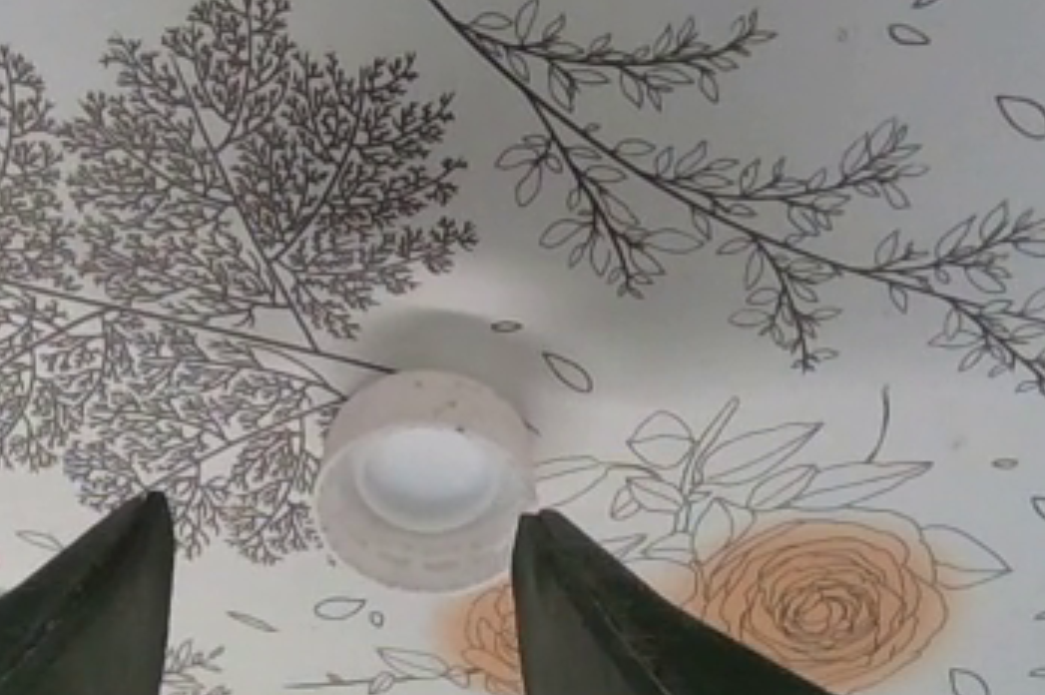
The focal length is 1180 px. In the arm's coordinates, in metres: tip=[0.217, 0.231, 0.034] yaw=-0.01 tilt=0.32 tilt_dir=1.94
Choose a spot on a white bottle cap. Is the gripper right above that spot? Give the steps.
White bottle cap: at (423, 492)
Going straight down, the gripper lands at: (356, 447)
Offset right in the image ≈ 0.010 m
Offset up in the image ≈ -0.008 m
Image right, in the arm's axes = (cos(yaw), sin(yaw)) = (cos(-0.01), sin(-0.01)) = (1.000, -0.010)
Image up, in the arm's axes = (-sin(yaw), cos(yaw)) = (0.010, 1.000)
Move = offset right * image right + offset up * image up = 0.010 * (1.000, -0.010) + (-0.008) * (0.010, 1.000) = (0.010, -0.008) m
New position = tip + move = (0.217, 0.231) + (0.010, -0.008) = (0.227, 0.223) m
Length of the move = sqrt(0.010^2 + (-0.008)^2) = 0.013 m
Lined up (within 0.02 m)? 0.013 < 0.02, so yes
